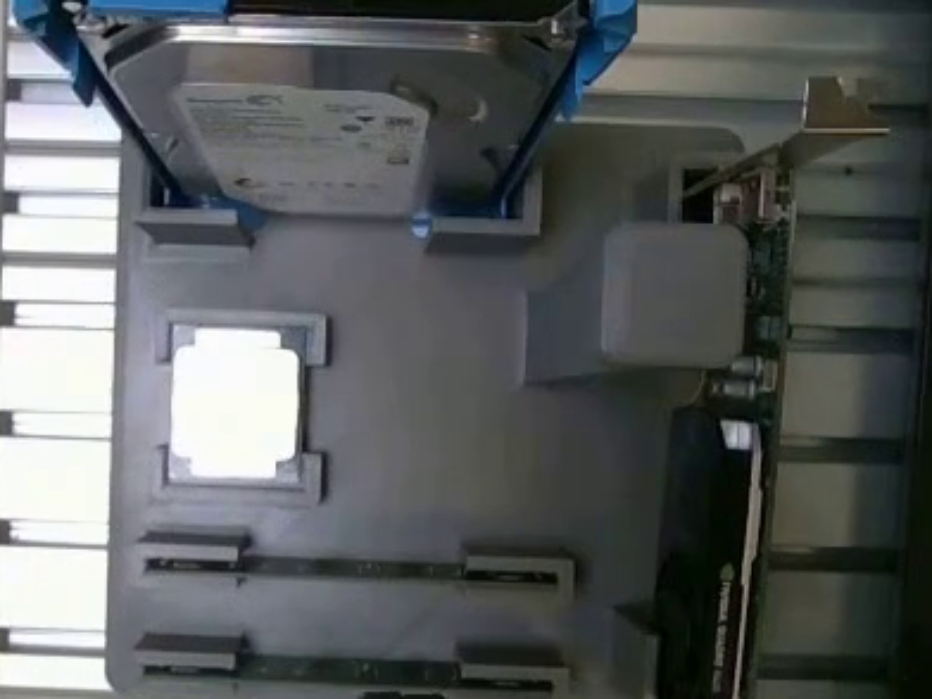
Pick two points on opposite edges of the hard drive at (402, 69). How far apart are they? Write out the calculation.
Physical size ≈ 11.4 cm
Opposite edges: (55, 56), (597, 77)
Size in pixels = √((597 - 55)² + (77 - 56)²) = 542 px
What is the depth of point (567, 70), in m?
0.197
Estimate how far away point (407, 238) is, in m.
0.325
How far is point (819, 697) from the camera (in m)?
0.328
